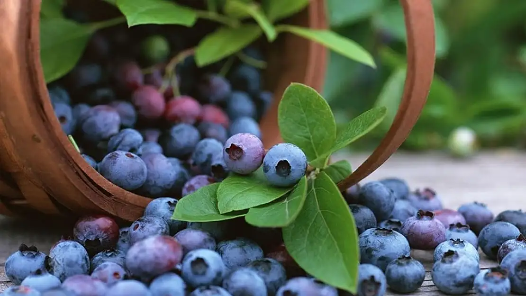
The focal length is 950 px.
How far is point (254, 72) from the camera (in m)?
0.407
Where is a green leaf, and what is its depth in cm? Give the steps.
Pixel: (325, 236)
Endpoints: (314, 179), (335, 286)
Apparent size = sqrt((335 - 314)**2 + (286 - 179)**2) = 109 px
Physical size ~ 3.1 cm
Distance from the camera = focal length * physical size / apparent size = 950 * 3.1 / 109 = 27.0 cm
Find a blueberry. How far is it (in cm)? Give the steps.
Pixel: (153, 256)
Endpoints: (126, 266), (181, 247)
Apparent size = sqrt((181 - 126)**2 + (266 - 247)**2) = 58 px
Physical size ~ 1.6 cm
Distance from the camera = focal length * physical size / apparent size = 950 * 1.6 / 58 = 26.2 cm
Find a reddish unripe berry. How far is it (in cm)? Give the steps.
Pixel: (183, 110)
Endpoints: (164, 111), (202, 109)
Apparent size = sqrt((202 - 164)**2 + (111 - 109)**2) = 38 px
Physical size ~ 1.4 cm
Distance from the camera = focal length * physical size / apparent size = 950 * 1.4 / 38 = 35.0 cm
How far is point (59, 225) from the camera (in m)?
0.342
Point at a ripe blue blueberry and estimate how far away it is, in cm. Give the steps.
Pixel: (382, 246)
Endpoints: (359, 248), (409, 245)
Apparent size = sqrt((409 - 359)**2 + (248 - 245)**2) = 50 px
Physical size ~ 1.5 cm
Distance from the camera = focal length * physical size / apparent size = 950 * 1.5 / 50 = 28.5 cm
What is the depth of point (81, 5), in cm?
38.9
